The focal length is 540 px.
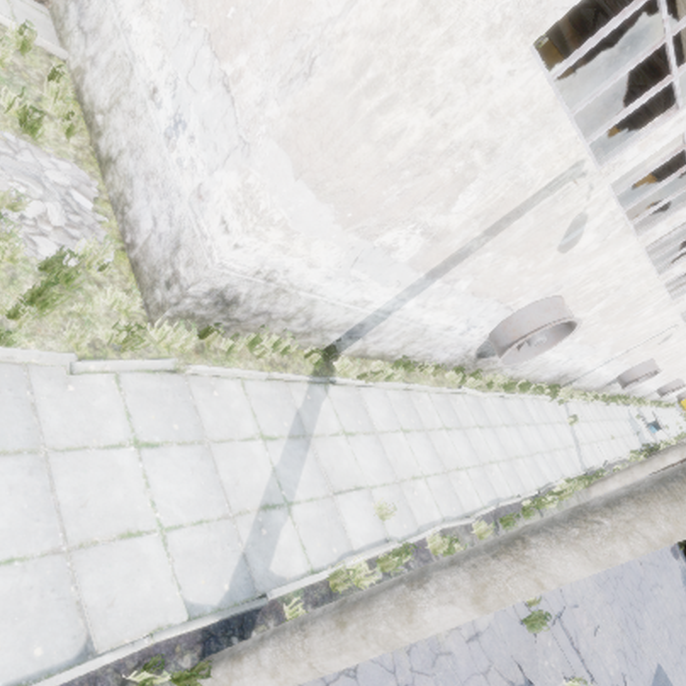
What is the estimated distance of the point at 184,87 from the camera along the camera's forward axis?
737cm

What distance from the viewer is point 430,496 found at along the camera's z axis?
10.3m

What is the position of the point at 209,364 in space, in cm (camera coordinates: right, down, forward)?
(-188, 33, 777)

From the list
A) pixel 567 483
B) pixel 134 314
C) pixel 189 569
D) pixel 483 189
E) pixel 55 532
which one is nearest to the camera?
pixel 55 532

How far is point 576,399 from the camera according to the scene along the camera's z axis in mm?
24478

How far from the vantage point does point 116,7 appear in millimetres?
8550

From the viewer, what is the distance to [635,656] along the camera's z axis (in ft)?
44.4

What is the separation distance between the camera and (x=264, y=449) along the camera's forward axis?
760 cm

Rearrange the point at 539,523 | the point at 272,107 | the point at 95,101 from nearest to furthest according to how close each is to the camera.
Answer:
the point at 539,523 → the point at 272,107 → the point at 95,101

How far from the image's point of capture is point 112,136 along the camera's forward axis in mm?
8294

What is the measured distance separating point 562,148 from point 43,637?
8.05m

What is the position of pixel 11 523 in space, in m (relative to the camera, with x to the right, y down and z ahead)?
(-2.89, 1.60, 4.70)

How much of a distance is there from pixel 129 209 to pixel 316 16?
3618mm

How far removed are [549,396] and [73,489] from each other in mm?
19026

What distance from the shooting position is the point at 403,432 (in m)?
10.9

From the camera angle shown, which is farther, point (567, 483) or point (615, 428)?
point (615, 428)

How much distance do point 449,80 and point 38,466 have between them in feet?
18.1

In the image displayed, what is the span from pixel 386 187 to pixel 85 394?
420 centimetres

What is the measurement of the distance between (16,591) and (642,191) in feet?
81.8

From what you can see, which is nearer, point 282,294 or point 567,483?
point 282,294

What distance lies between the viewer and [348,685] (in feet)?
20.7

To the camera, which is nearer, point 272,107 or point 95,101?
point 272,107

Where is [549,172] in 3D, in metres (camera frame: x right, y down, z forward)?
(2.95, -2.39, 7.88)
